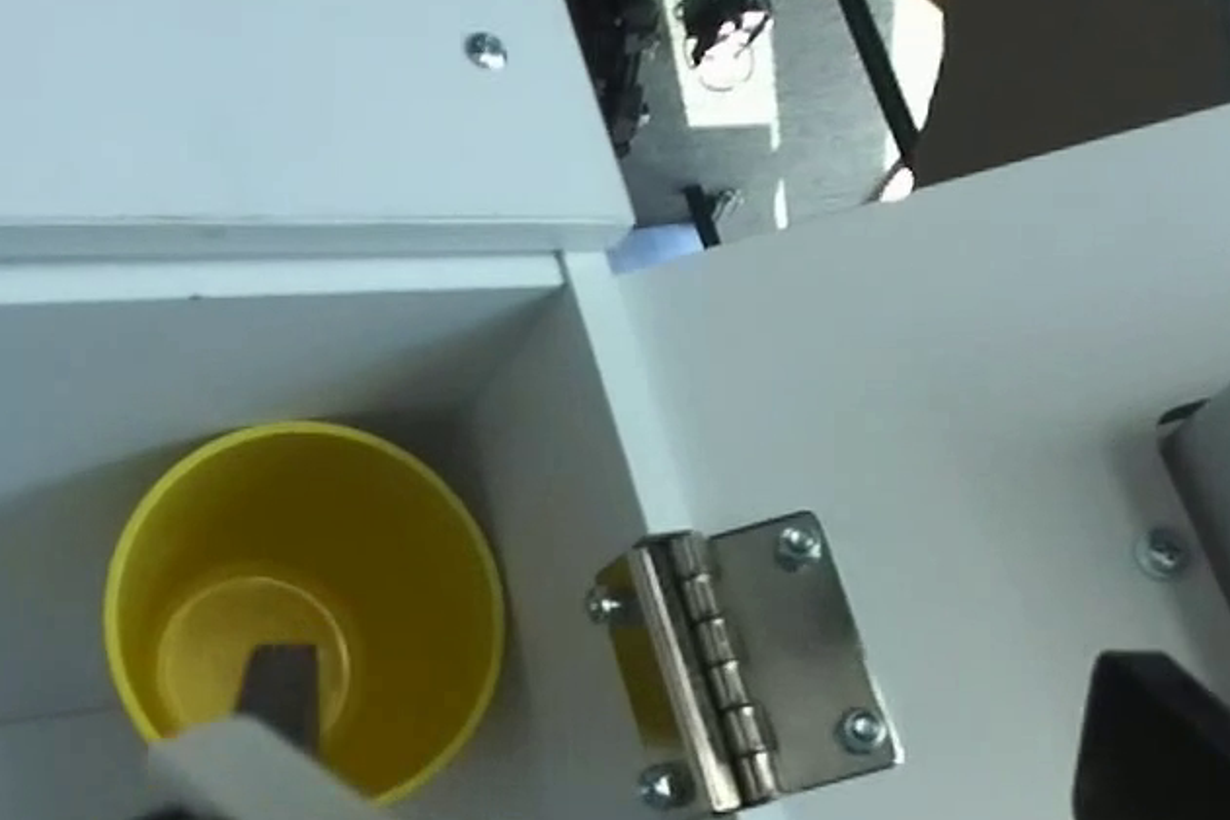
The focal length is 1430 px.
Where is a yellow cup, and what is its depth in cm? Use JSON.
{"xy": [303, 540], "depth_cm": 30.5}
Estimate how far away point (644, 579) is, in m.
0.24
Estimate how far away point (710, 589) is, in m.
0.24
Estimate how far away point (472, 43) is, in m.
0.25
